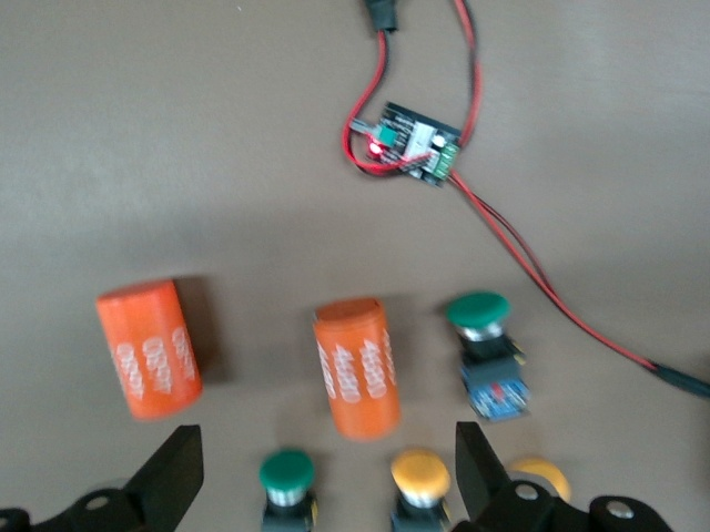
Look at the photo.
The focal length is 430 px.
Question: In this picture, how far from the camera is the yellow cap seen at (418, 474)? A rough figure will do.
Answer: Estimated at 30 centimetres.

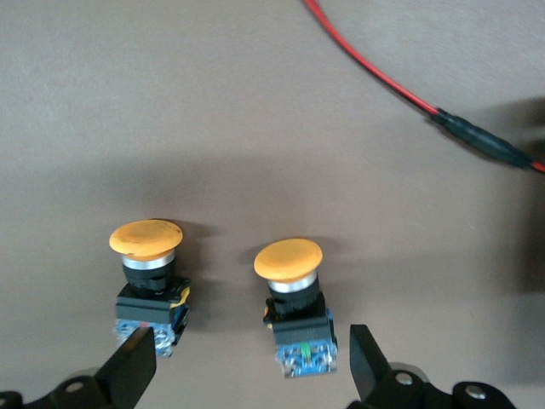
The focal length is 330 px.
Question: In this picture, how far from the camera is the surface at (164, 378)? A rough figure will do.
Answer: Estimated at 24 centimetres.

